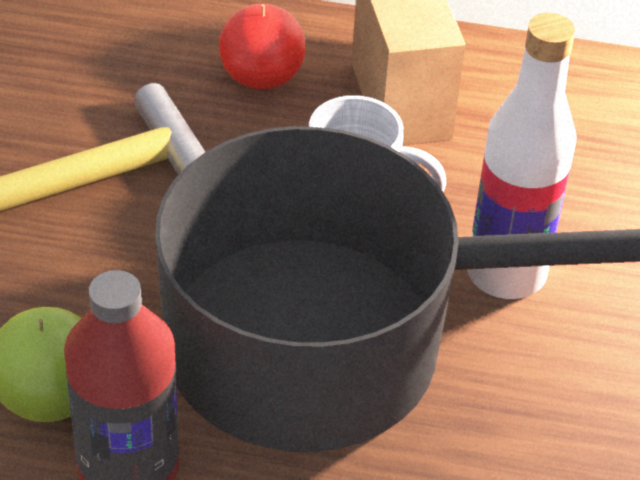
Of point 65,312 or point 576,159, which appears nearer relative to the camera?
point 65,312

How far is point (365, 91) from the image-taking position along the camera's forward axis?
132.1 cm

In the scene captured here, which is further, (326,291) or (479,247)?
(326,291)

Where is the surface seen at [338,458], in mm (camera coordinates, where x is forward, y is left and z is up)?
(1085, -12, -146)

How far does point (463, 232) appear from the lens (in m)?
1.233

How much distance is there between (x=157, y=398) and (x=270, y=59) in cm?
39.4

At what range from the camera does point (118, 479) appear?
102.9cm

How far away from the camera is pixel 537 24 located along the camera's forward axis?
3.420ft

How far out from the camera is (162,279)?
1.057 metres

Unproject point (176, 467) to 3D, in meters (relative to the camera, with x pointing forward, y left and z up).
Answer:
(1.064, 0.094, -0.149)

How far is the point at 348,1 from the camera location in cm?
166.9

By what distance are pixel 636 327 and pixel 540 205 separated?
0.423ft

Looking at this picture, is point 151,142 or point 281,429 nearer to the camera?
point 281,429

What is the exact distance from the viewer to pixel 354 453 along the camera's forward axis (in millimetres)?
1088

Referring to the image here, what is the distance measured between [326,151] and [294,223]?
7.6cm

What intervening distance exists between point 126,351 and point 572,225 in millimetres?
427

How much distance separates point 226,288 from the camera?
1179mm
